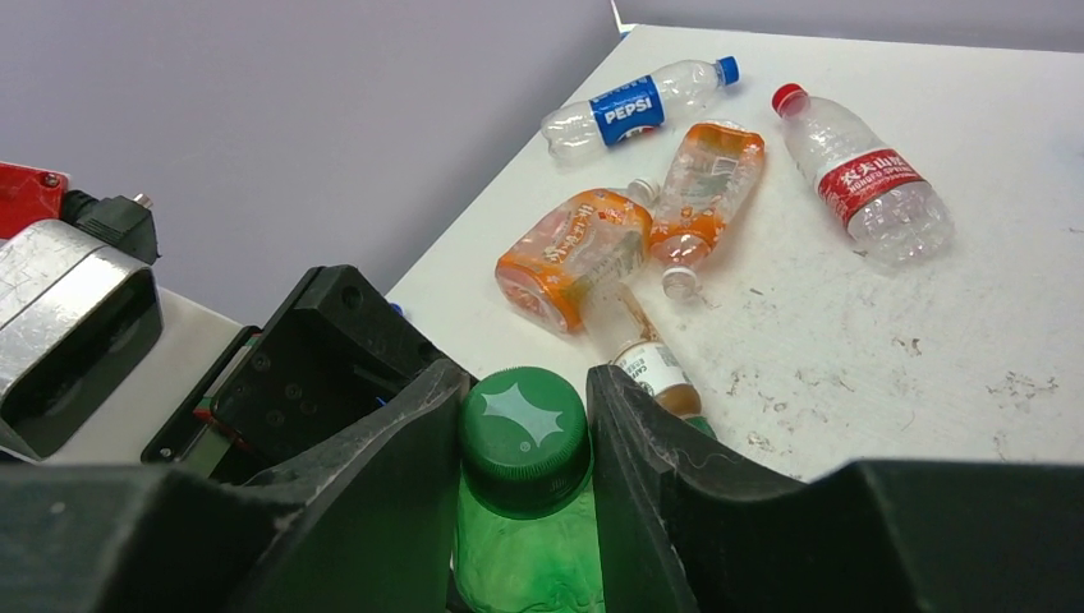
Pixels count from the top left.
If a depth map placed the bottle @ [886, 204] at the distance where the blue Pepsi label @ [627, 109] really is, would the mapped distance for the bottle @ [886, 204] be too low or too high?
Answer:
too high
If the image is turned a quarter turn clockwise, does the bottle @ [886, 204] end up lower or higher than the blue Pepsi label @ [627, 109]?
Answer:
lower
Turn the photo upside down with a half-turn. Is the bottle @ [886, 204] then to the right or left of the blue Pepsi label @ [627, 109]?
Answer:
left
With the gripper at the image centre, which of its sides is less likely to bump the blue cap @ [727, 64], right or left?
Answer:
left
If a sensor reports each object's distance from the lens in meters, which reading would be higher, the bottle @ [886, 204] or the blue Pepsi label @ [627, 109]?
Answer:
the blue Pepsi label
The blue cap @ [727, 64] lands on which side, right or left, if the image is flipped top-to-bottom?
Answer:
right
